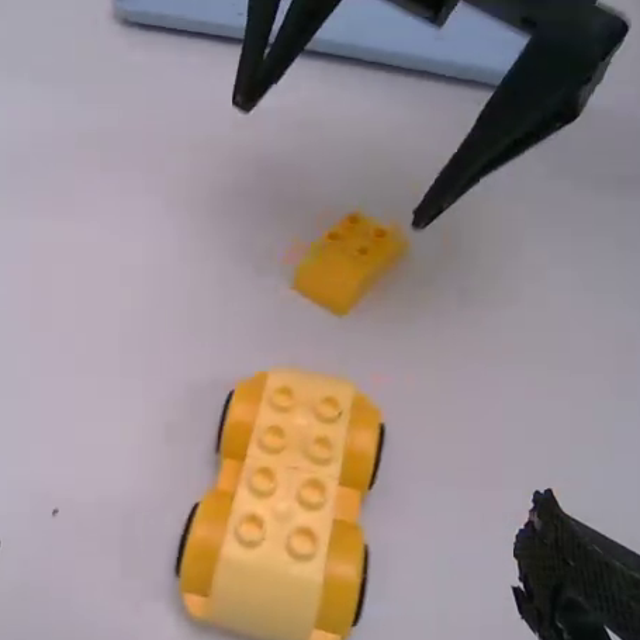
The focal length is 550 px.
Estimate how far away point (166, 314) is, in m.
0.268
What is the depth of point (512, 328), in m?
0.267
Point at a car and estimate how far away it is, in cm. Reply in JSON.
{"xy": [284, 522], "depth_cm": 16.9}
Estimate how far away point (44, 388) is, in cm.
24.1
